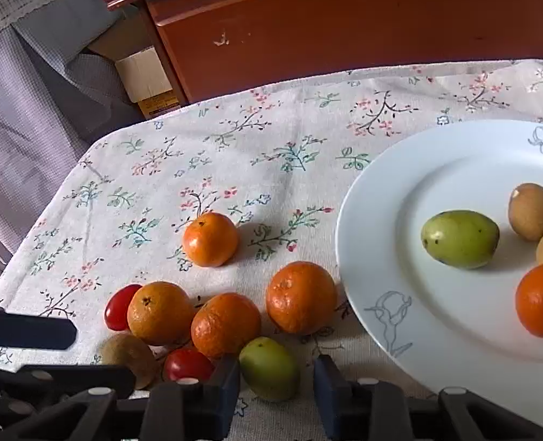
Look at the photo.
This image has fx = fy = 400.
* **pixel (404, 431) depth:** 68 millimeters.
* **estimated depth of pixel (287, 191):** 266 millimeters.
* **pixel (216, 85)/pixel (100, 293) farther from lens:** Pixel (216, 85).
* **pixel (263, 120) depth:** 347 millimeters.
* **lens-to-pixel (396, 148) distance:** 242 millimeters.
* **point-to-point distance pixel (404, 431)–pixel (263, 120):** 310 millimeters.
* **camera depth of pixel (212, 161):** 328 millimeters.
